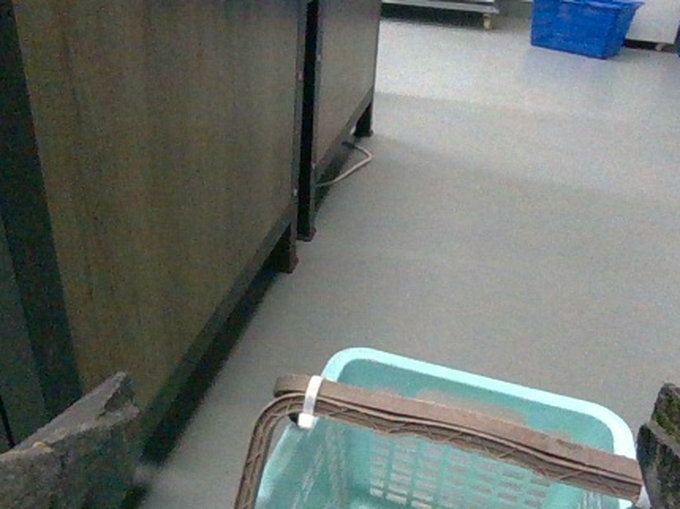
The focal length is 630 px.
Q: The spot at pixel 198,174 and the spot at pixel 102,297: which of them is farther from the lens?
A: spot at pixel 198,174
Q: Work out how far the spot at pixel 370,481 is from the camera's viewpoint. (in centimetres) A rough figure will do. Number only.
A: 64
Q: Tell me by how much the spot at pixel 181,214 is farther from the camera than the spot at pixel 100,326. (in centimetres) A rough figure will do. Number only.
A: 13
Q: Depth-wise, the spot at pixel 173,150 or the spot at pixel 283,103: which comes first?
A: spot at pixel 173,150
